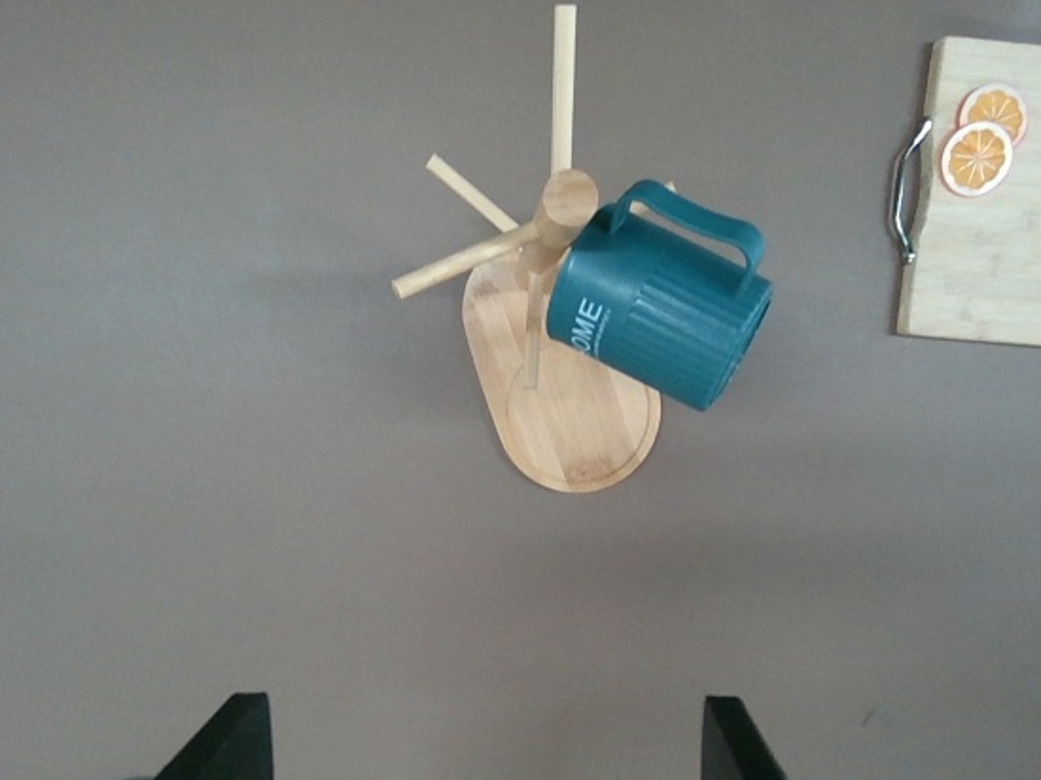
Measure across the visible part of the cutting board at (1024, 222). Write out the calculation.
True size ≈ 23.9 cm
Edges: (1013, 344), (1040, 46)
Size in the image = sqrt((1040 - 1013)^2 + (344 - 46)^2) = 299 px
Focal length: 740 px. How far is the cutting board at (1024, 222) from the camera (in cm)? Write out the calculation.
Distance = focal length * true size / size in the image = 740 * 23.9 / 299 = 59.2 cm
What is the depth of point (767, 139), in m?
0.600
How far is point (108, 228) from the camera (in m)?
0.569
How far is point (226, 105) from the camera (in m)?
0.564
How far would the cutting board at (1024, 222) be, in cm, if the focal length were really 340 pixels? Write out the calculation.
Distance = focal length * true size / size in the image = 340 * 23.9 / 299 = 27.2 cm
